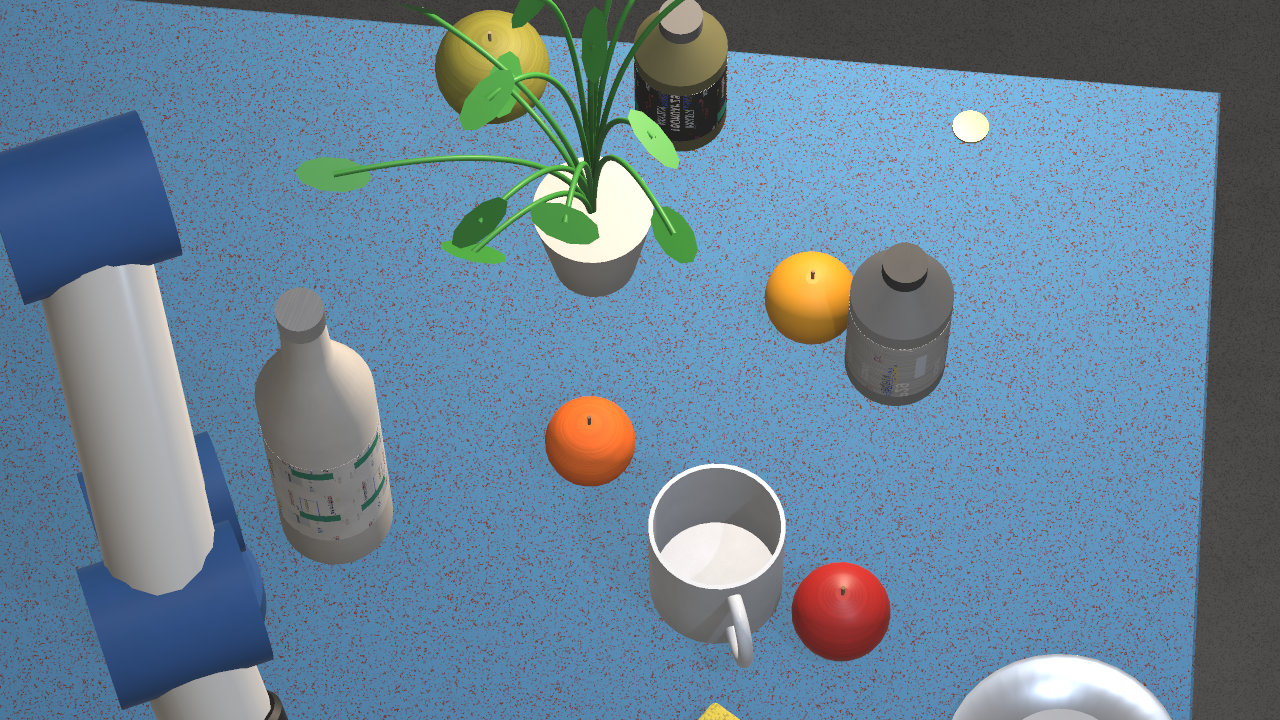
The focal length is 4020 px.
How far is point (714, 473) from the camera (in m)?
2.631
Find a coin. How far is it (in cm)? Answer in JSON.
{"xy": [970, 126], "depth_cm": 283.8}
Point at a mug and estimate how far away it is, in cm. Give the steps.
Pixel: (717, 555)
Edge pixels: (710, 642), (720, 464)
Span in the image = √((720 - 710)² + (642 - 464)²) = 178 px
True span ≈ 12.0 cm
Distance = focal length × true span / span in the image = 4020 × 12.0 / 178 = 271.0 cm
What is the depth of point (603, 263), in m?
2.714
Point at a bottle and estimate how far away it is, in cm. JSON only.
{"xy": [683, 75], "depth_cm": 274.8}
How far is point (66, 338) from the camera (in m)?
2.096
